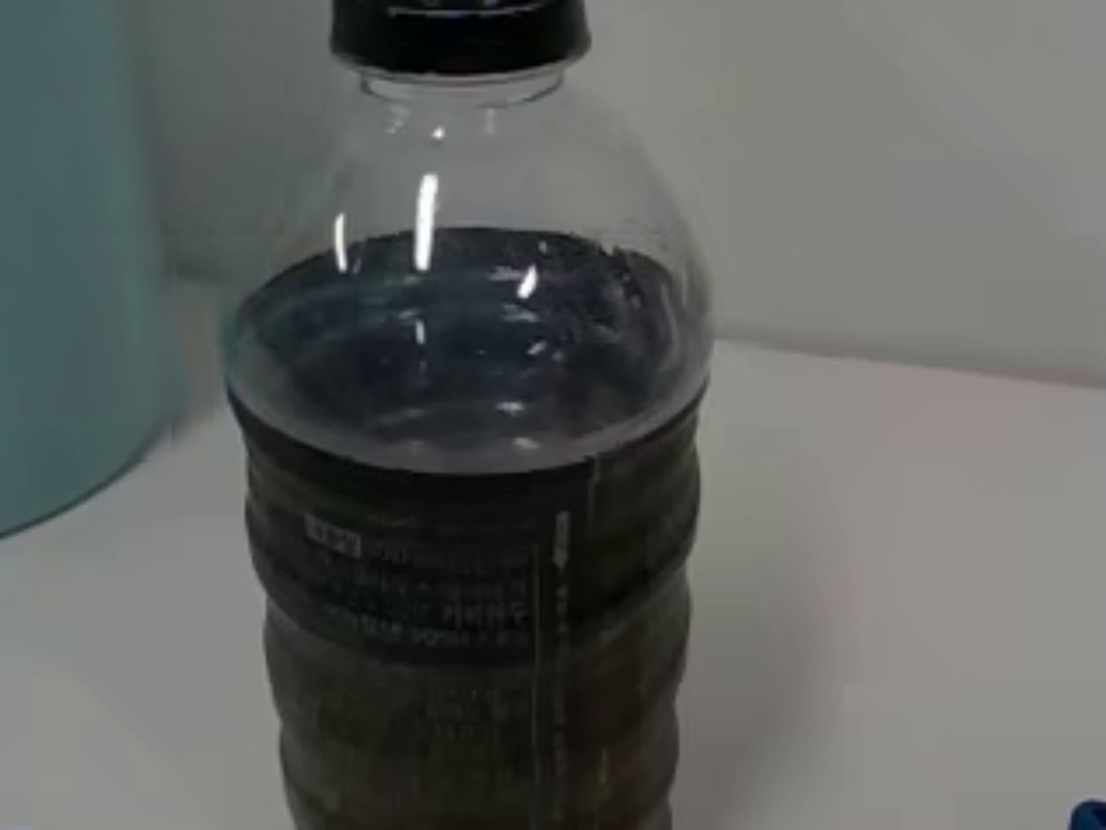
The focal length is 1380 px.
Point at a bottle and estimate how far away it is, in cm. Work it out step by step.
Location: (460, 495)
Edge pixels: (239, 427), (698, 427)
Span in pixels = 698 - 239 = 459 px
True span ≈ 6.0 cm
Distance = focal length × true span / span in pixels = 1380 × 6.0 / 459 = 18.0 cm
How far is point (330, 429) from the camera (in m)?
0.169
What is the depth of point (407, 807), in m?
0.201
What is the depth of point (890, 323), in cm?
40.9
